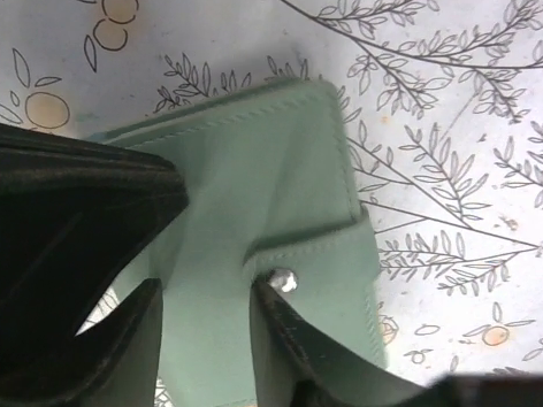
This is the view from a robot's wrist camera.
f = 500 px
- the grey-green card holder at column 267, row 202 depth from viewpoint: 144 mm
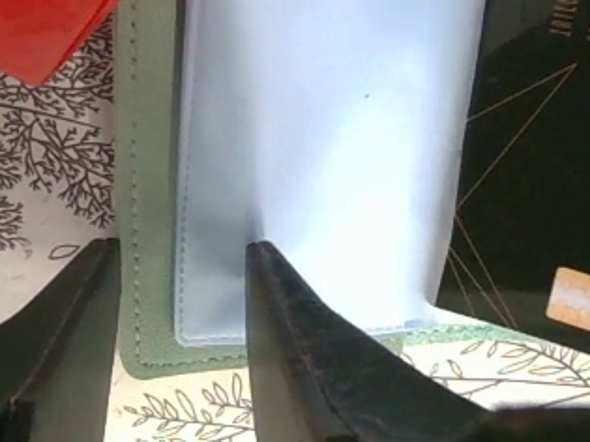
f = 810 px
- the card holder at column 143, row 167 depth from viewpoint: 142 mm
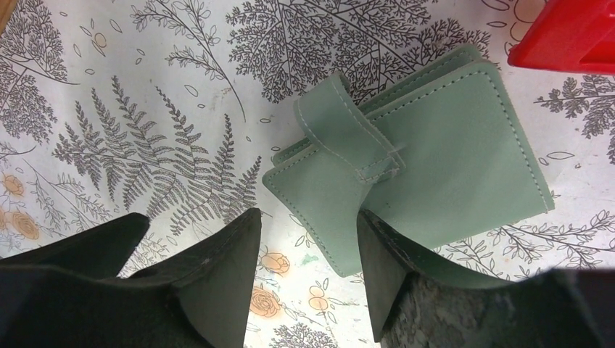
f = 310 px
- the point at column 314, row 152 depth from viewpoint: 131 mm
